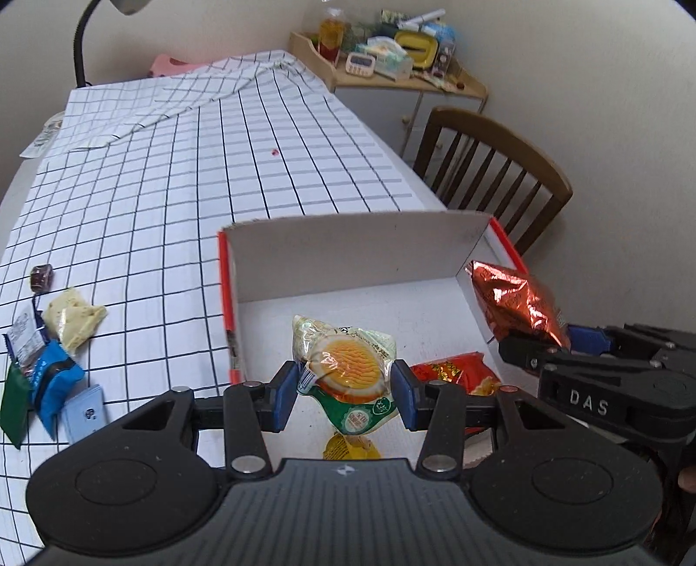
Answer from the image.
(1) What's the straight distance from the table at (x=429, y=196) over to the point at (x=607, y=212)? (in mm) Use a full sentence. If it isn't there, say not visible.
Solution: The vector from the table at (x=429, y=196) to the point at (x=607, y=212) has a length of 653 mm.
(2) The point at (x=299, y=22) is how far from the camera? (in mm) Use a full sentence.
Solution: Along the camera's viewing axis, the point at (x=299, y=22) is 777 mm out.
